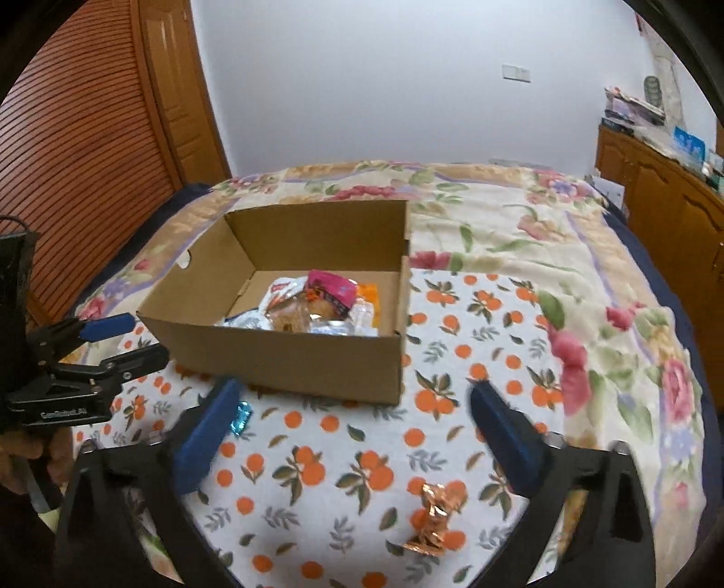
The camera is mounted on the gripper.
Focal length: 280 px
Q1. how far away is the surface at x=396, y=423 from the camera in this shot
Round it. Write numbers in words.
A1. twenty-seven centimetres

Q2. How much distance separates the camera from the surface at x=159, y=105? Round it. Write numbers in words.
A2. sixty-three centimetres

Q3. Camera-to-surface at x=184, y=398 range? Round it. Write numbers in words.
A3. thirty-one centimetres

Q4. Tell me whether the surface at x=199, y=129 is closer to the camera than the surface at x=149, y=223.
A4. no

